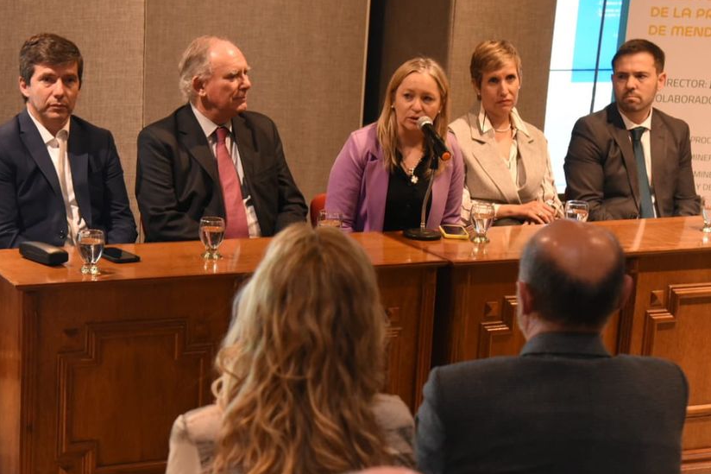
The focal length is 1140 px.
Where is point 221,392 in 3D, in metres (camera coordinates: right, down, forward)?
(-0.24, 0.28, 2.05)

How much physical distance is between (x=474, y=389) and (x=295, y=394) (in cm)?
40

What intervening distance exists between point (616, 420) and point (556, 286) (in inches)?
11.3

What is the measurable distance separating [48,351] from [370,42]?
12.2 feet

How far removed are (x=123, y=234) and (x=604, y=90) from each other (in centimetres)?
358

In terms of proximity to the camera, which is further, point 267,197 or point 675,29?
point 675,29

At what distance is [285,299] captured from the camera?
6.47ft

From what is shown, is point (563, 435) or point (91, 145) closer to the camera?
point (563, 435)

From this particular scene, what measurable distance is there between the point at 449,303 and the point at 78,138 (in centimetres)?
149

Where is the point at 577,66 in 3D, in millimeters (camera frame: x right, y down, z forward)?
(1312, -1009, 6832)

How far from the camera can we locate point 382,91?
20.9ft

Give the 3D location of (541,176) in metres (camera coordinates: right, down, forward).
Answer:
(0.77, -0.25, 4.80)

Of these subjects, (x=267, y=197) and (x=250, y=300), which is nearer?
(x=250, y=300)

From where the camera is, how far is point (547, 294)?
2.30 metres

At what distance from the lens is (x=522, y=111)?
19.7 feet

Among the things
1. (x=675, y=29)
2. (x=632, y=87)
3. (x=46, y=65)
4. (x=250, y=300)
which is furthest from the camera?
(x=675, y=29)

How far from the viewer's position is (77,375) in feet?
10.5

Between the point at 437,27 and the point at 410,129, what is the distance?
177 cm

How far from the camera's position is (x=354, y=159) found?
170 inches

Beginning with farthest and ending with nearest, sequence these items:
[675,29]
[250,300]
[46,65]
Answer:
[675,29] → [46,65] → [250,300]

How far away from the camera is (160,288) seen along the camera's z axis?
3289 millimetres

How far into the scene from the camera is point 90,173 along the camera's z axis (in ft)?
13.7

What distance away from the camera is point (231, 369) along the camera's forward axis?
2.00 m
